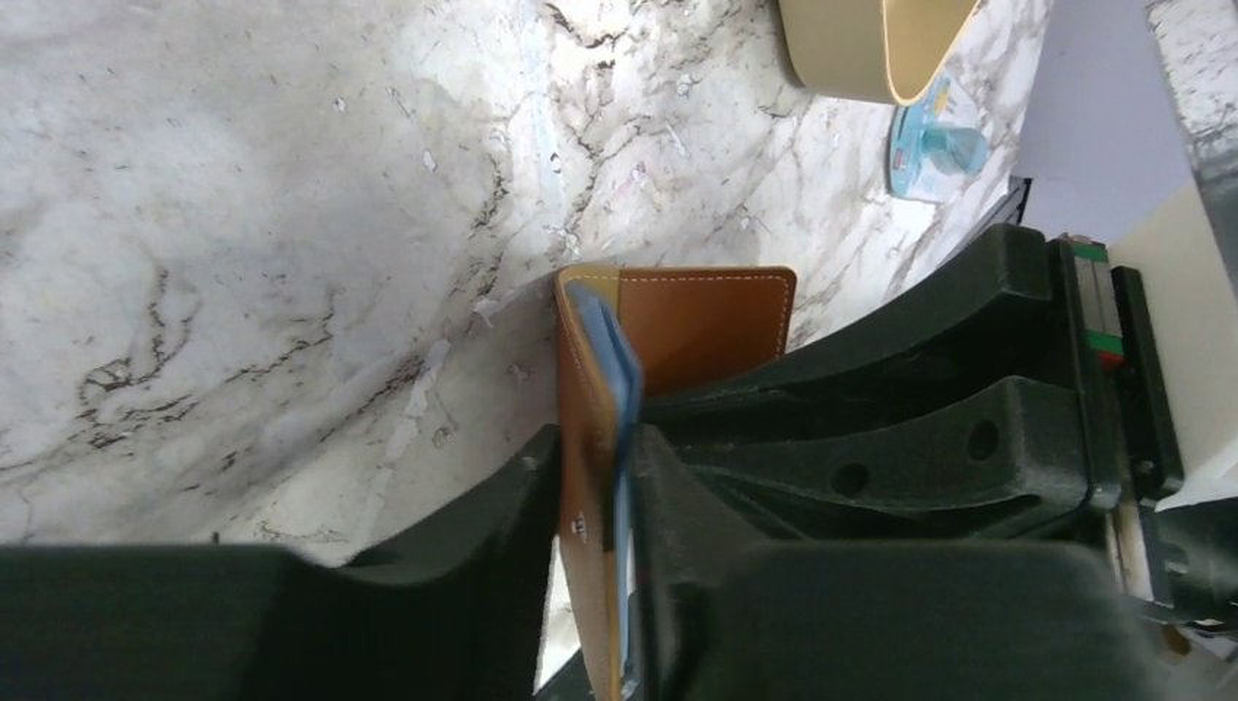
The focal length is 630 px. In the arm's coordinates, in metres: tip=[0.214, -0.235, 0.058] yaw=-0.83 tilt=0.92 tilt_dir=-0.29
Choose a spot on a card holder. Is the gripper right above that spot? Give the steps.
Card holder: pixel (702, 317)
Where the gripper would land: (466, 373)
Offset right in the image: about 0.066 m
Offset up in the image: about 0.006 m
Image right, in the arm's axes = (cos(yaw), sin(yaw)) = (cos(-0.83), sin(-0.83)) = (0.675, -0.738)
Image up, in the arm's axes = (-sin(yaw), cos(yaw)) = (0.738, 0.675)
Move = offset right * image right + offset up * image up = 0.066 * (0.675, -0.738) + 0.006 * (0.738, 0.675) = (0.049, -0.045) m
Target = tip + move = (0.214, -0.235) + (0.049, -0.045) = (0.263, -0.280) m
Distance to move = sqrt(0.049^2 + (-0.045)^2) = 0.067 m
Lined up (within 0.02 m)? 0.067 >= 0.02, so no
